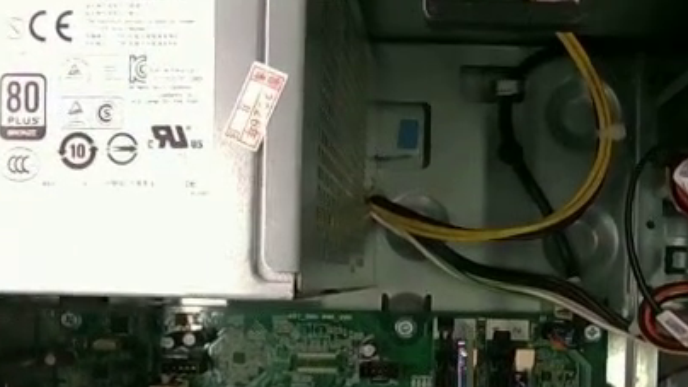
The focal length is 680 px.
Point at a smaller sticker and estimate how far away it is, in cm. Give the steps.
Position in the image: (263, 87)
Edges: (240, 144), (271, 68)
Apparent span = sqrt((271 - 240)^2 + (144 - 68)^2) = 82 px
Actual span ≈ 1.5 cm
Depth = focal length * actual span / apparent span = 680 * 1.5 / 82 = 12.4 cm
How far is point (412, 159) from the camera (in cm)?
27.4
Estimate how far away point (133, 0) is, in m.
0.121
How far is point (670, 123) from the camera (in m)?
0.253
